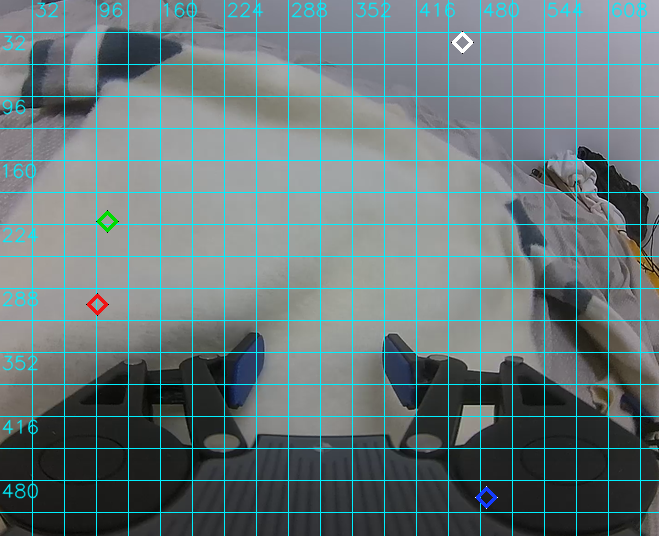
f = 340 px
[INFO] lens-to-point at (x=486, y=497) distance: 43 mm
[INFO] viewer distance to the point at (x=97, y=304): 126 mm
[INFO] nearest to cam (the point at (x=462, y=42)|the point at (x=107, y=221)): the point at (x=107, y=221)
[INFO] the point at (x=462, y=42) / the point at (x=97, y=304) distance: 1202 mm
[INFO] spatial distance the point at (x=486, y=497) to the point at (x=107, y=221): 201 mm
